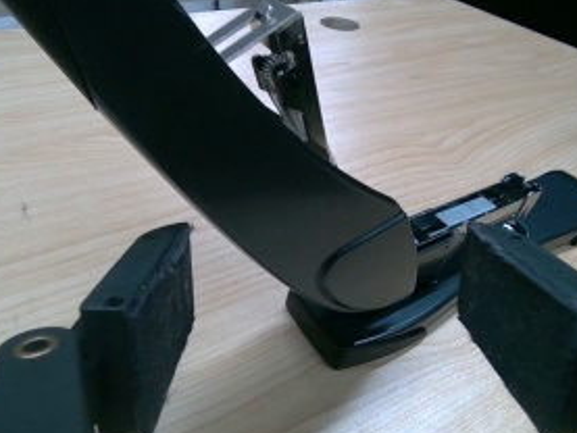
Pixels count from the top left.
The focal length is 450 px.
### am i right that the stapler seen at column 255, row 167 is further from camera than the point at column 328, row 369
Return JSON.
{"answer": false}

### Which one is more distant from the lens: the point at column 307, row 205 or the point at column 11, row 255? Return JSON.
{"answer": "point at column 11, row 255"}

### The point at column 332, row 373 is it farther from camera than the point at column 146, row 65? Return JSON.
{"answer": true}

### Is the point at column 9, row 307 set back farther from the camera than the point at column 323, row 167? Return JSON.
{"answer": true}

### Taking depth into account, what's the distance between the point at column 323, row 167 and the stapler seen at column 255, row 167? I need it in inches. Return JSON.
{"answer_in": 0.7}

